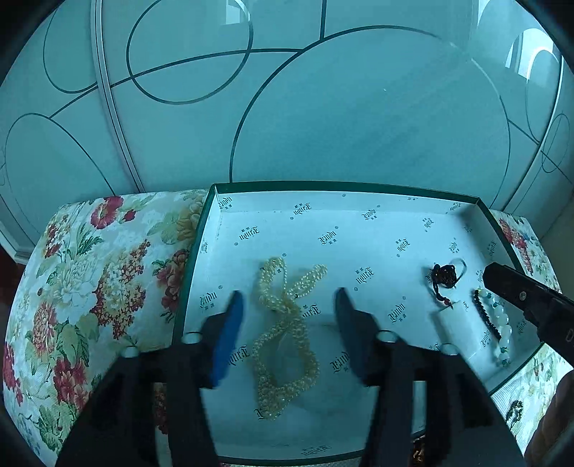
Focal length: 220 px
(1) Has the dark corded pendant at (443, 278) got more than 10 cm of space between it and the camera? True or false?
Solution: true
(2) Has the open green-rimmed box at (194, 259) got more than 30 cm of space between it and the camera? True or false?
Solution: false
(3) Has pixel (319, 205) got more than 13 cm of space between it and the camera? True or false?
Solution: true
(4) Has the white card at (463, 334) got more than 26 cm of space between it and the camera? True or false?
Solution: false
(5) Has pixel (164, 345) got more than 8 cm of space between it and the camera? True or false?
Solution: true
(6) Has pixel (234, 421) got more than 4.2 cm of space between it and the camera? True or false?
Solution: true
